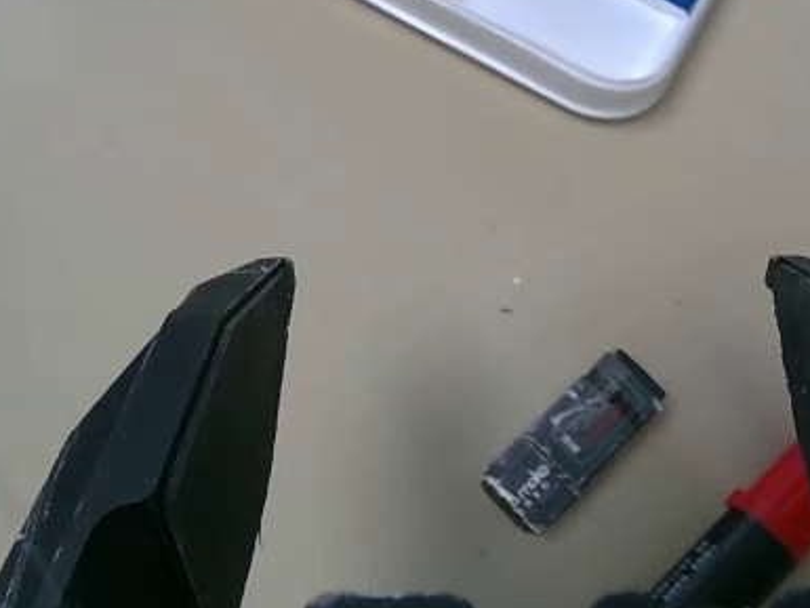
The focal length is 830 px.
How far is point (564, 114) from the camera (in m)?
0.21
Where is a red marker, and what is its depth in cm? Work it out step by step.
Pixel: (754, 529)
Edge pixels: (720, 518), (784, 577)
Apparent size = √((784 - 720)² + (577 - 518)²) = 87 px
Physical size ≈ 1.8 cm
Depth = focal length · physical size / apparent size = 830 · 1.8 / 87 = 17.2 cm
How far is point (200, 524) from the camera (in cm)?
8.6
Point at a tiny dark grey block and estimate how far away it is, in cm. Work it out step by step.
Pixel: (579, 442)
Edge pixels: (505, 511), (645, 371)
Apparent size = √((645 - 505)² + (511 - 371)²) = 198 px
Physical size ≈ 4.5 cm
Depth = focal length · physical size / apparent size = 830 · 4.5 / 198 = 18.9 cm
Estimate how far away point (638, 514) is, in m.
0.19
